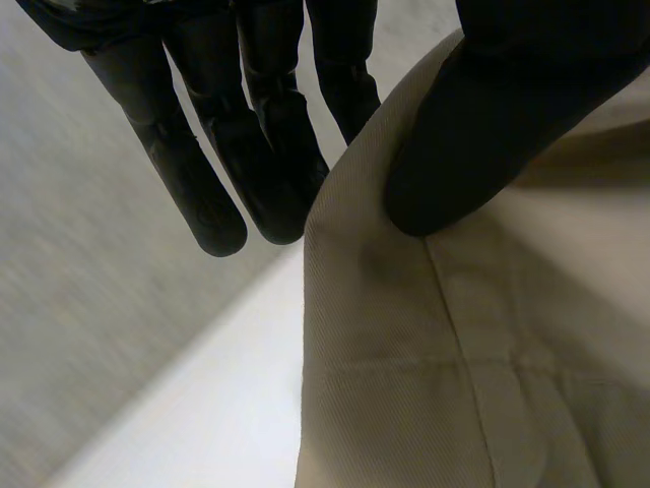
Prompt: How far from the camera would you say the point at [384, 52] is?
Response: About 64.8cm.

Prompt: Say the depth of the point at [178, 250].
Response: About 54.7cm.

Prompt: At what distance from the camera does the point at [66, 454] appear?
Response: About 51.3cm.

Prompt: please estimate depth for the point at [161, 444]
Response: About 38.8cm.

